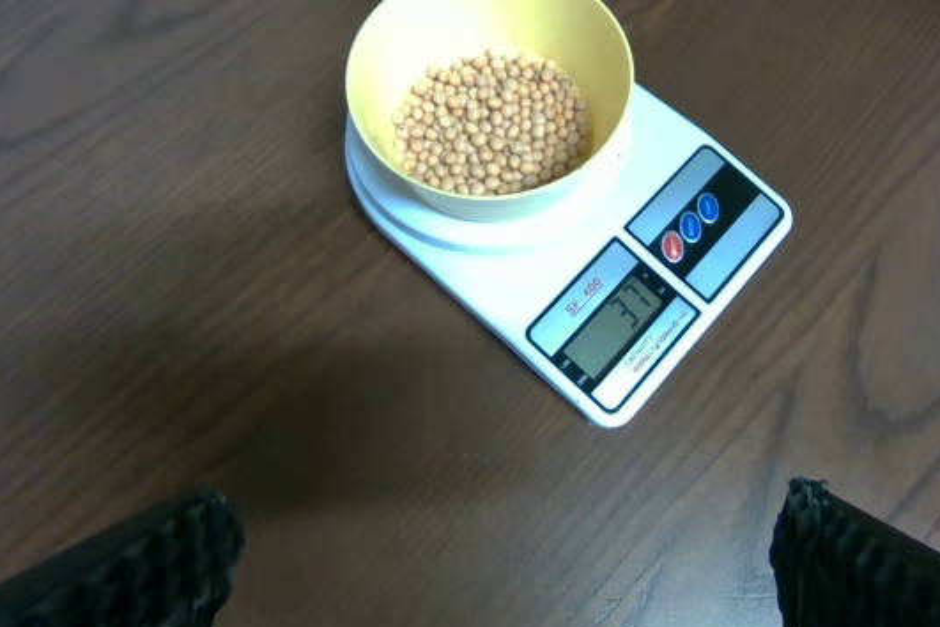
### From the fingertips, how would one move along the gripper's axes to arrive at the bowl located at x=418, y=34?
left by 1.7 inches, then up by 2.9 inches, then forward by 8.9 inches

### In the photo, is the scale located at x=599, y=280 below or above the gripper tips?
above

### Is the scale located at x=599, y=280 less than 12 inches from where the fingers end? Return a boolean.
true

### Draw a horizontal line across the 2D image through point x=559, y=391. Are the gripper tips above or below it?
below

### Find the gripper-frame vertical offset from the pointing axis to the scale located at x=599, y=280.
down by 1.2 inches

